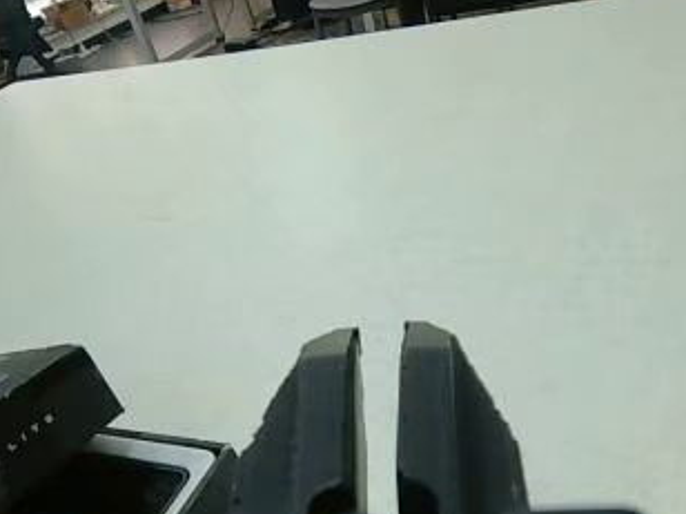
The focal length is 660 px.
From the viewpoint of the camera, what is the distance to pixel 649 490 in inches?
6.49

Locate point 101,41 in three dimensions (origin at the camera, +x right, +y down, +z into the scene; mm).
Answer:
(-1373, -1208, 4105)

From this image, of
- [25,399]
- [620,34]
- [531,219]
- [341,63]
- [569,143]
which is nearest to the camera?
[25,399]

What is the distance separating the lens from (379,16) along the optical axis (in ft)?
8.412

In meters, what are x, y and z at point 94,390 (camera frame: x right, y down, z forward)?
(-0.074, 0.040, 0.197)

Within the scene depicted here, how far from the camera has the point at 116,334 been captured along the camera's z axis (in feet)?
1.024

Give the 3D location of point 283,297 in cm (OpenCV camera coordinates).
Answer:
(-2.7, 1.8, 30.2)

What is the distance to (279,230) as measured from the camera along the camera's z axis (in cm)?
36.1

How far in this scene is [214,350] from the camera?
0.279 meters

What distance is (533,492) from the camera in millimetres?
175

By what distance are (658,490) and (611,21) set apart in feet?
1.390

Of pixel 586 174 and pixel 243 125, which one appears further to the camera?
pixel 243 125

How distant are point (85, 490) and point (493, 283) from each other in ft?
0.547

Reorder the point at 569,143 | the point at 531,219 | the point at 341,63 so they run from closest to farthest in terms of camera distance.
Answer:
the point at 531,219 → the point at 569,143 → the point at 341,63

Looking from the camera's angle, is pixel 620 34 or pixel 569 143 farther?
pixel 620 34

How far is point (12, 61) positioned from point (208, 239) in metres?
2.916

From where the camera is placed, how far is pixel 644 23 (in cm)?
48.0

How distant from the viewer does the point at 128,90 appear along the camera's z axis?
71.9cm

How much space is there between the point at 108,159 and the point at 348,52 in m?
0.227

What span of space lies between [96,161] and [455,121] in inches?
11.48

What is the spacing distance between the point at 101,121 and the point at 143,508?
53.4cm

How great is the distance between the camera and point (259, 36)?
3.695m

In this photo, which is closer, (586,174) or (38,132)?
(586,174)
